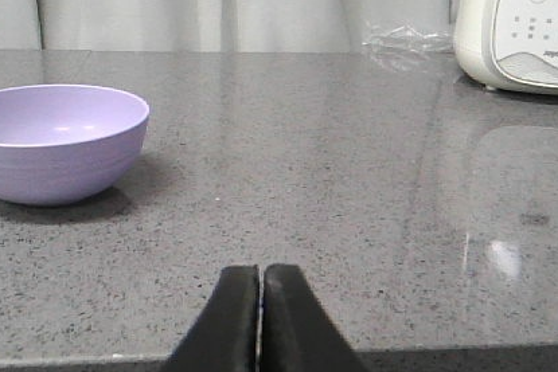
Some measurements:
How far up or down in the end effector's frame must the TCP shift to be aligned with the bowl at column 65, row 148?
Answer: down by 6.9 centimeters
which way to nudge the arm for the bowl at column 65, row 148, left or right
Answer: left
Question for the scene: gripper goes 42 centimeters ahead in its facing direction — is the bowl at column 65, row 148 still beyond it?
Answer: no
